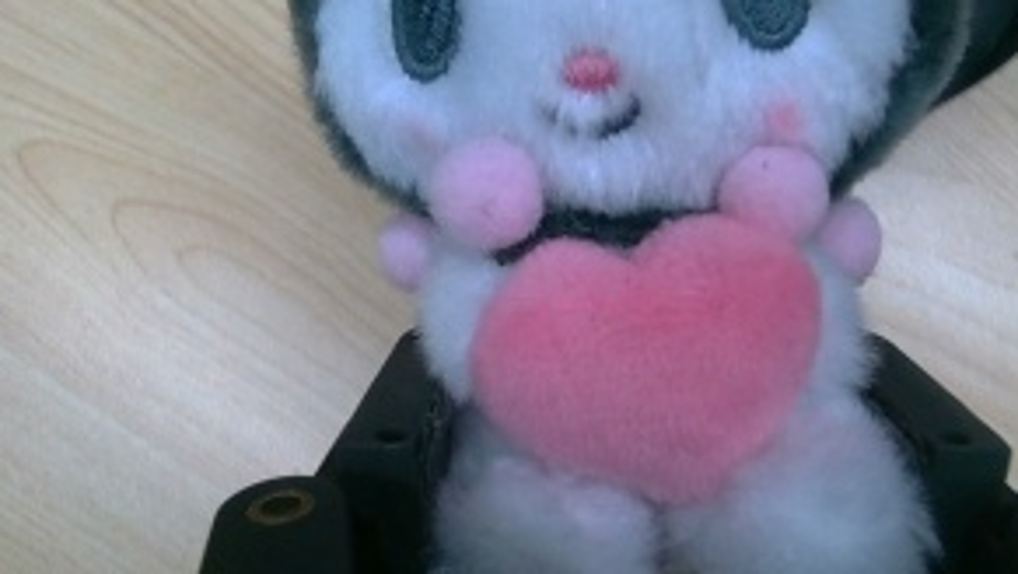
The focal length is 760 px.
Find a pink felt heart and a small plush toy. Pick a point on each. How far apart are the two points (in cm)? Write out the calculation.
Pink felt heart: at (641, 348), depth ≈ 5.7 cm
Small plush toy: at (617, 96), depth ≈ 5.8 cm
Difference in the image plane ≈ 1.9 cm
Depth difference = 5.8 - 5.7 = 0.1 cm
Total distance = sqrt(difference in the image plane^2 + depth difference^2) = sqrt(1.9^2 + 0.1^2) = 1.9 cm
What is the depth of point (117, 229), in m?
0.200
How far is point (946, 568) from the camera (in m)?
0.073
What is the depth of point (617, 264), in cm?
6.1
